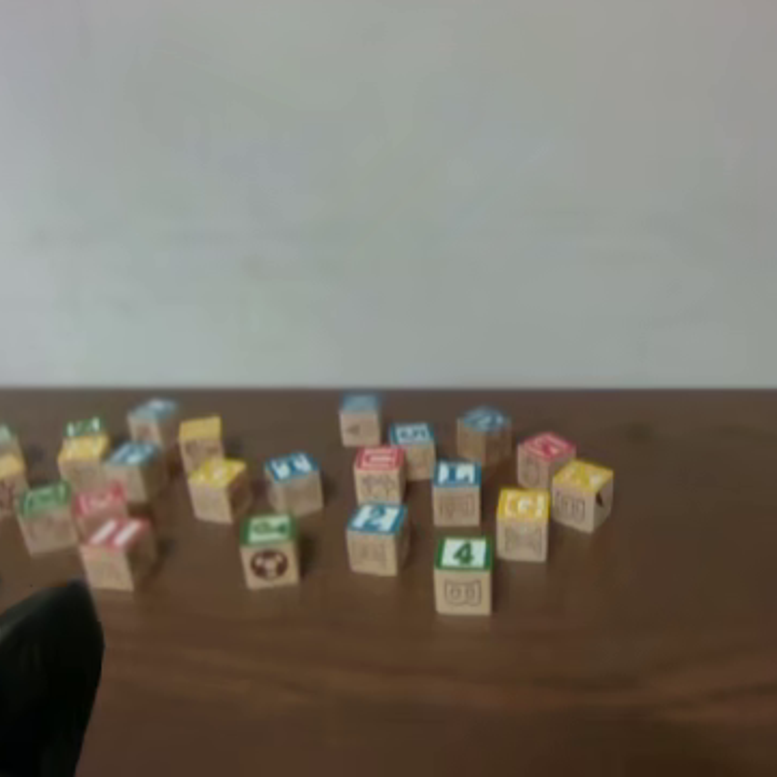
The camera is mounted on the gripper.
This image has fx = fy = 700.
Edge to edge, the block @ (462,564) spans 3.0cm.
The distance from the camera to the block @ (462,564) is 37.3cm.
